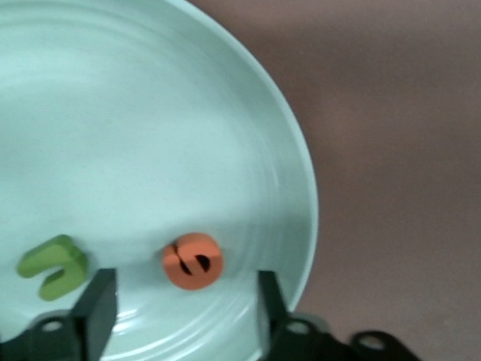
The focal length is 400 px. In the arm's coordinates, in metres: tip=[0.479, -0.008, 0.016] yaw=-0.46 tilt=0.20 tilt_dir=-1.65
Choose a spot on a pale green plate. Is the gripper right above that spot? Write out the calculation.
Pale green plate: at (61, 98)
Spot straight below the gripper: (188, 274)
Gap right in the picture ≈ -0.045 m
Gap up in the picture ≈ 0.079 m
Picture right, in the arm's axes = (cos(yaw), sin(yaw)) = (cos(-0.46), sin(-0.46)) = (0.896, -0.444)
Picture up, in the arm's axes = (-sin(yaw), cos(yaw)) = (0.444, 0.896)
Move = gap right × picture right + gap up × picture up = -0.045 × (0.896, -0.444) + 0.079 × (0.444, 0.896) = (-0.005, 0.091) m
Goal = tip + move = (0.479, -0.008) + (-0.005, 0.091) = (0.474, 0.083) m
Distance to move = √((-0.005)² + 0.091²) = 0.091 m
Lined up (within 0.02 m)? 0.091 ≥ 0.02, so no
